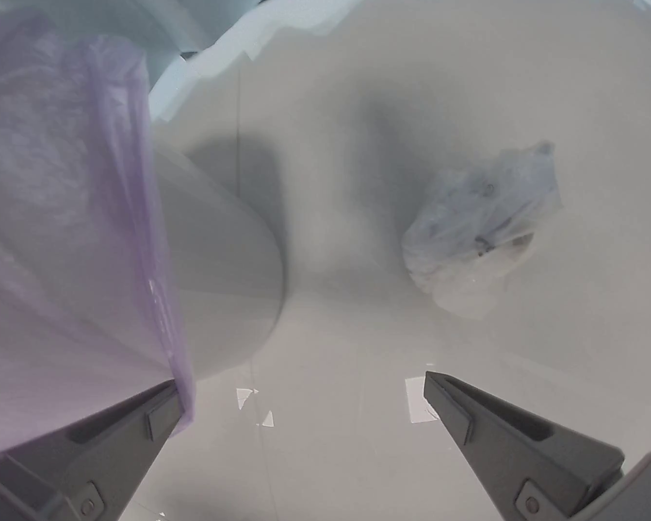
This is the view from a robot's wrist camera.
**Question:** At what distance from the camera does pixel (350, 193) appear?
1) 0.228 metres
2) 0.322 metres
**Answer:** 1

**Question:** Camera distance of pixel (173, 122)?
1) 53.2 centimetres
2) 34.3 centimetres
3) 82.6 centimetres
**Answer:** 2

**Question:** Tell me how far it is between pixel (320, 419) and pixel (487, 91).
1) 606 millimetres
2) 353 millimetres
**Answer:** 2

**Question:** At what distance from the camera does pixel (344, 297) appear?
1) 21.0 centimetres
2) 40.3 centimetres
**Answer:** 1

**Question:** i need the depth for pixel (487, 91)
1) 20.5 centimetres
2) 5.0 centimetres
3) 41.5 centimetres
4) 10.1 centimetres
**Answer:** 1

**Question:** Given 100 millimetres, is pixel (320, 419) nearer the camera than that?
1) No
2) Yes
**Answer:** 1

